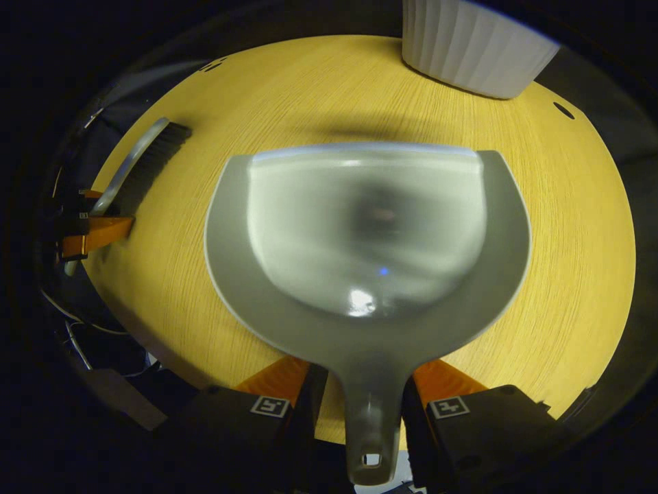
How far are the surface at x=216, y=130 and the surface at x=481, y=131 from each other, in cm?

27.0

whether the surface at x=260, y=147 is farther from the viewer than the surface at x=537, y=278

Yes

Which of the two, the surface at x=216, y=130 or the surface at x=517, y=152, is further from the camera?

surface at x=216, y=130

